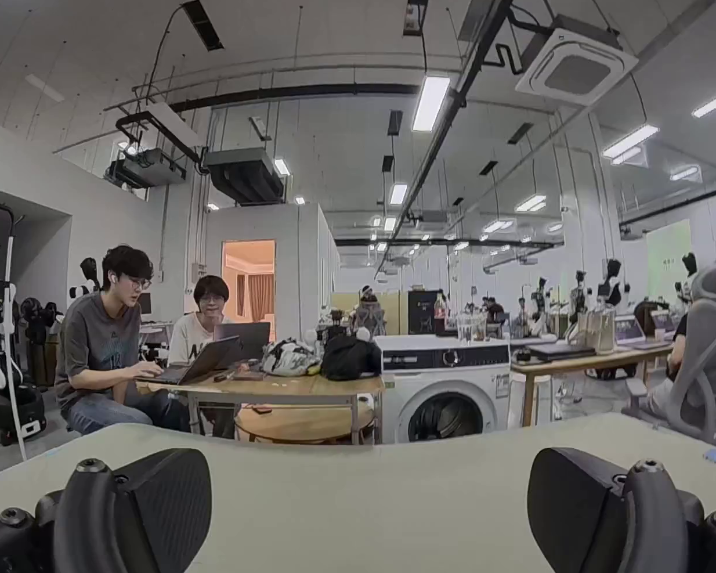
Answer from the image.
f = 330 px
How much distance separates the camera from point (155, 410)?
125 centimeters
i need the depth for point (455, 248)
838 centimeters
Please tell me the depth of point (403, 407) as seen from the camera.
133 centimeters
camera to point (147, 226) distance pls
538 centimeters
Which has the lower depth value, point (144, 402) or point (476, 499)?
point (476, 499)
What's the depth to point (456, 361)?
135 centimeters
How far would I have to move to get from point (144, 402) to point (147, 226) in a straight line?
539 centimeters
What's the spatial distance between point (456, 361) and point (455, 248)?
746 centimeters
